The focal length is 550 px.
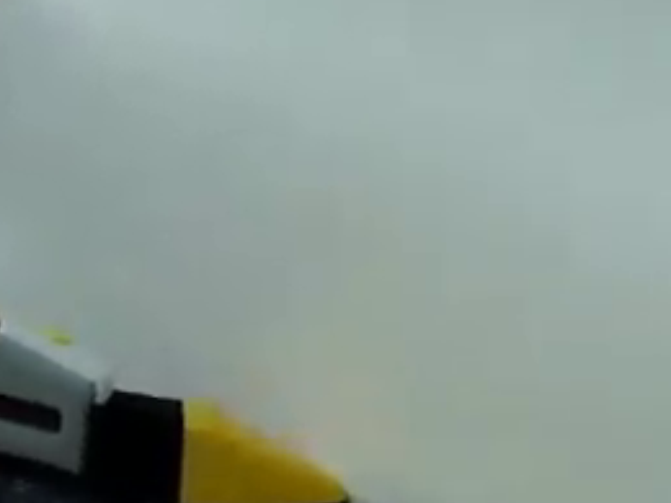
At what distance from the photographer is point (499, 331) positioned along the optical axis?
13.7 centimetres

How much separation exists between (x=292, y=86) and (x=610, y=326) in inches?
5.39

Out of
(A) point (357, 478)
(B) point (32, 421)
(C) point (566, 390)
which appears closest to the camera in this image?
(B) point (32, 421)

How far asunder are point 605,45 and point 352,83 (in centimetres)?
8.4

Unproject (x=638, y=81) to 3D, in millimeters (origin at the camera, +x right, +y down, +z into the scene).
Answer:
(84, -53, 135)

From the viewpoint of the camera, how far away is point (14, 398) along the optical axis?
93mm

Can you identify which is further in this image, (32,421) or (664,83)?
(664,83)

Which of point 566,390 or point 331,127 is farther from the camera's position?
point 331,127

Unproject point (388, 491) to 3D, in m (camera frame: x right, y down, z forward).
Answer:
(0.013, 0.066, 0.140)

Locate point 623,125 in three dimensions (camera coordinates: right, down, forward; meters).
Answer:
(0.078, -0.038, 0.134)

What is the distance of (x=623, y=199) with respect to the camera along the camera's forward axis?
0.425 feet

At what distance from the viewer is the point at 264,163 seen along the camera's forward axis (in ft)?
0.627

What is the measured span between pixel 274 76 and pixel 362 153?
57 millimetres

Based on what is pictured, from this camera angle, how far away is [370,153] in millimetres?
171

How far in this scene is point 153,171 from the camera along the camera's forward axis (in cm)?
22.2

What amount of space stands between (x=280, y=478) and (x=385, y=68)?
0.132 metres

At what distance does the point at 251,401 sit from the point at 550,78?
0.136 metres

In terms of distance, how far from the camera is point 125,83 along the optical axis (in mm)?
255

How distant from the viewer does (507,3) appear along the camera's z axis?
16.2 centimetres

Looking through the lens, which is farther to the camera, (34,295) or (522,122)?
(34,295)

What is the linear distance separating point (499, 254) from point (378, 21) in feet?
0.326

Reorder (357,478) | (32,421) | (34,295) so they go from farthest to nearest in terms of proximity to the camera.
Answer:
(34,295) → (357,478) → (32,421)

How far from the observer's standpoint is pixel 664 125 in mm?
129
